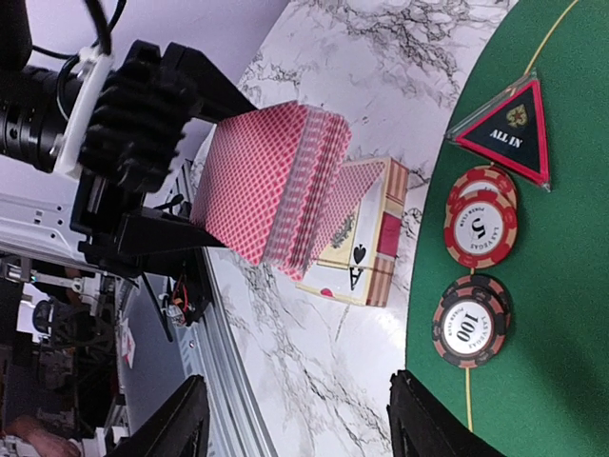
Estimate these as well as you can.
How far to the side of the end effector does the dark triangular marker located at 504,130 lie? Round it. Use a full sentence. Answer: The arm's lateral step to align the jaws with the dark triangular marker located at 504,130 is 0.11 m to the right.
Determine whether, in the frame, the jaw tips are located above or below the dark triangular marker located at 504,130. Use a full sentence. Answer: The jaw tips appear below the dark triangular marker located at 504,130 in the frame.
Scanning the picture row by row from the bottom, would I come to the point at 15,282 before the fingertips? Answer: No.
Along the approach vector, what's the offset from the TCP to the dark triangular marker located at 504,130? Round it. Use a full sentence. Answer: The fingertips would draw even with the dark triangular marker located at 504,130 after a forward move of 0.09 m.
